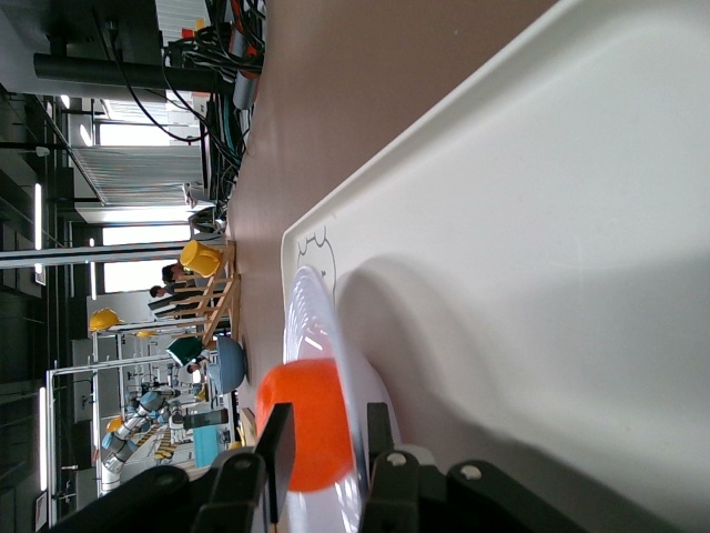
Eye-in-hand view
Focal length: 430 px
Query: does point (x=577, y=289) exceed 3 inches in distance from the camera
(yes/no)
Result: yes
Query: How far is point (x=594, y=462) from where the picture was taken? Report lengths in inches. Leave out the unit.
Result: 4.2
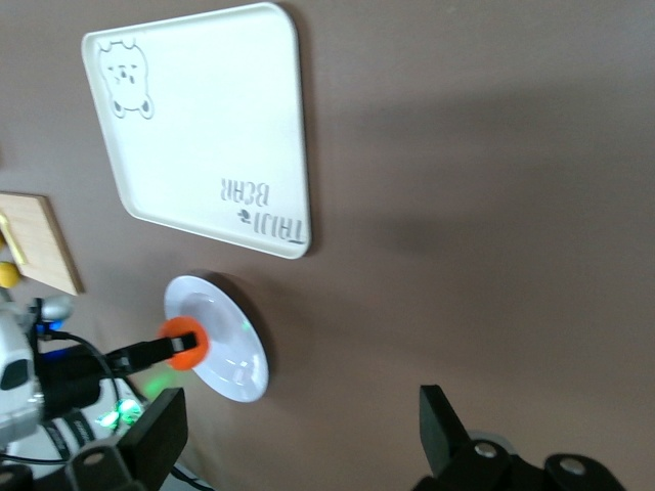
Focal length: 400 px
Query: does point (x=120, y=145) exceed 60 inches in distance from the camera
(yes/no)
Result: no
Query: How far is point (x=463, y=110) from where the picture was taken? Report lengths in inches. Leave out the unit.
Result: 12.4
